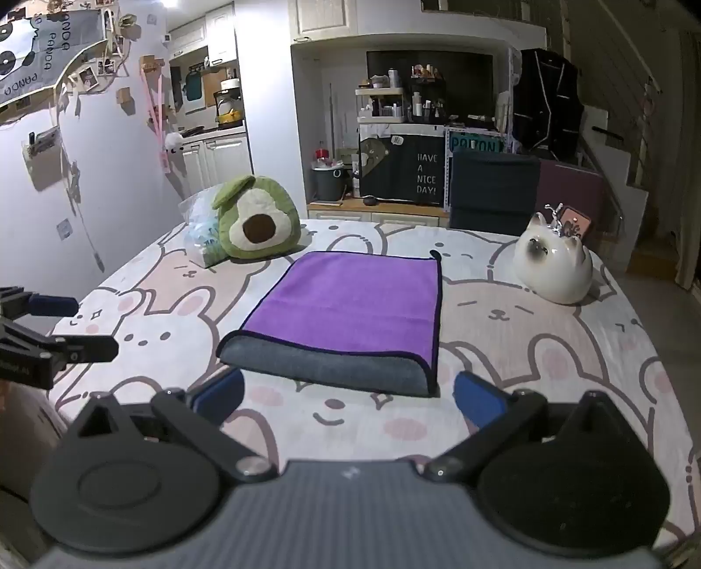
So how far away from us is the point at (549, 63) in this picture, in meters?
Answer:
1.304 m.
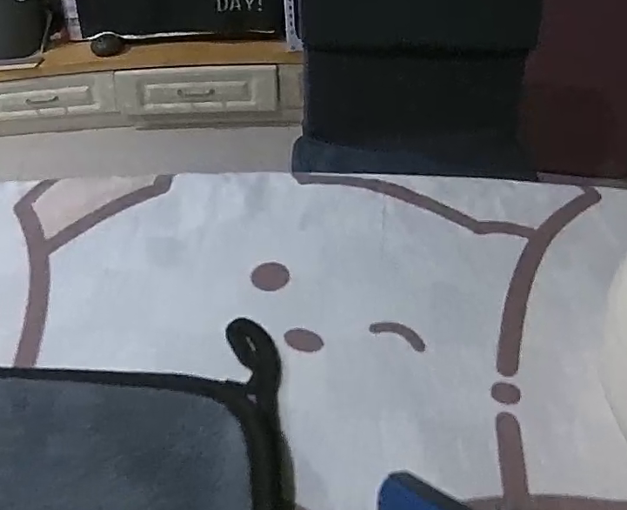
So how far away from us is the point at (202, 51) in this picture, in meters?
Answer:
1.873 m.
